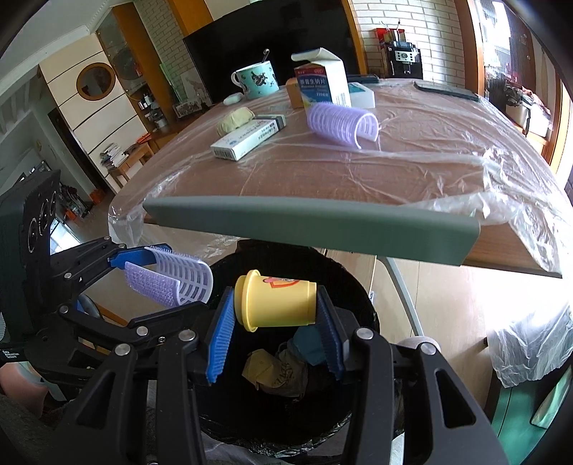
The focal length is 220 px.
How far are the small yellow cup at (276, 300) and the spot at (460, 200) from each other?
approximately 13.6 centimeters

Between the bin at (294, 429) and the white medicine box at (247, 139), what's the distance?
approximately 36.4 centimeters

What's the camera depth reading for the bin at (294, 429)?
approximately 20.4 centimeters

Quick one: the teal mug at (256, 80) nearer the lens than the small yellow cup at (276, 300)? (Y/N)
N

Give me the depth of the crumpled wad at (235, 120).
approximately 25.7 centimeters

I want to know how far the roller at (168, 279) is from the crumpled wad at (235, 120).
approximately 22.5 centimeters

